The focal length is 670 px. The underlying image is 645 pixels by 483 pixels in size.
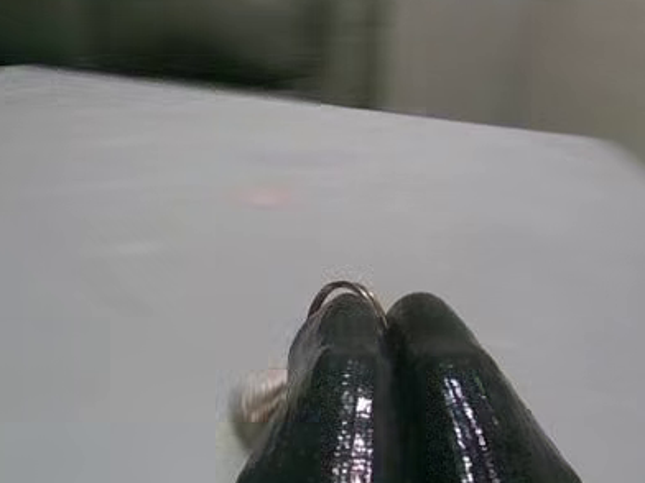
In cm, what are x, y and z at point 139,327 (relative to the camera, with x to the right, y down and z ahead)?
(-8.8, 4.2, 31.6)

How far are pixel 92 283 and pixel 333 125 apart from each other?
561 millimetres

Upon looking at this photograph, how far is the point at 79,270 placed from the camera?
1.207 ft

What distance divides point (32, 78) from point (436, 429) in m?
0.989

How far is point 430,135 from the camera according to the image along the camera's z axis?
2.869ft

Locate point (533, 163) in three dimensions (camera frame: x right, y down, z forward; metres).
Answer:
(0.260, -0.095, 0.828)

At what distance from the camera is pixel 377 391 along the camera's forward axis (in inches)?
2.77

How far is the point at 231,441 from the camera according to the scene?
245 millimetres

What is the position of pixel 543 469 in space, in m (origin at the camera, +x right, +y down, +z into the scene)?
(0.021, 0.022, 0.063)

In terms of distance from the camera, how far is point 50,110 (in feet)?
2.805

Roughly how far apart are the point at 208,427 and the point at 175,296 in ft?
0.362

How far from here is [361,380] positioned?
7.1 cm

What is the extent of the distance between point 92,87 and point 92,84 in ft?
0.041

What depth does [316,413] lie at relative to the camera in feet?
0.218

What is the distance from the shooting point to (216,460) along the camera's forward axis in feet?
0.775

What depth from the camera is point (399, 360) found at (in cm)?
7.9

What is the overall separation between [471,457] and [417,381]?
0.45 inches
